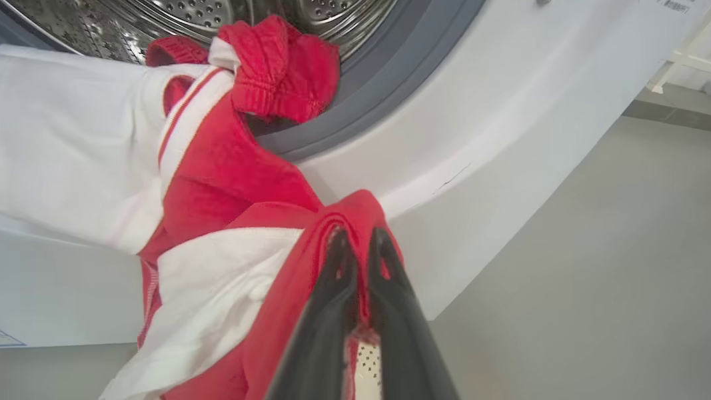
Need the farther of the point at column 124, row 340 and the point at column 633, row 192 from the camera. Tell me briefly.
The point at column 633, row 192 is the farther one.
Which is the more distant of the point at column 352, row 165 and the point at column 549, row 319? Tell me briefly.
The point at column 549, row 319 is more distant.
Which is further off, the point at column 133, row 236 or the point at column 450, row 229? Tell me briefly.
The point at column 450, row 229 is further.
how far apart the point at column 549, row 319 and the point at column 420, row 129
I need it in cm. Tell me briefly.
Just about 53.7 centimeters.
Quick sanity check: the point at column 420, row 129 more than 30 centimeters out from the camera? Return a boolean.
False
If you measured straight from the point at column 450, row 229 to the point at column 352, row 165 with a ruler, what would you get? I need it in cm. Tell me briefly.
About 12.3 centimeters, straight-line.
